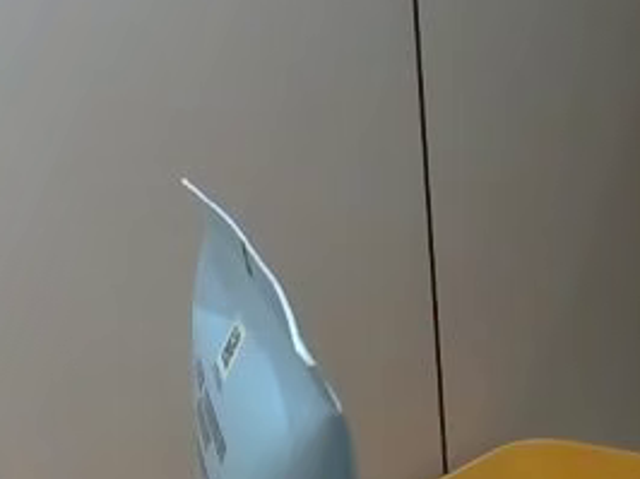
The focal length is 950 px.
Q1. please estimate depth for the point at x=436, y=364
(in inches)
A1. roughly 22.7 inches

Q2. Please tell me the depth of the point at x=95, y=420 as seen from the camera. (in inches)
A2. roughly 15.4 inches

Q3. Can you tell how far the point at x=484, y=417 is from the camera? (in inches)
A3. roughly 24.4 inches

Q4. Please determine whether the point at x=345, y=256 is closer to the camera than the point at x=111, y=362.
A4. no

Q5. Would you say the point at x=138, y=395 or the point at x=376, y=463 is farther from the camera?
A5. the point at x=376, y=463

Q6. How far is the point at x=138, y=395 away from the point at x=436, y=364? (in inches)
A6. roughly 8.9 inches

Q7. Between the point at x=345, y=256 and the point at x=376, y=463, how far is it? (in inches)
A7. roughly 4.9 inches

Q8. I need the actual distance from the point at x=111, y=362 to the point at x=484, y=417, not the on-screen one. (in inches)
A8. roughly 12.0 inches

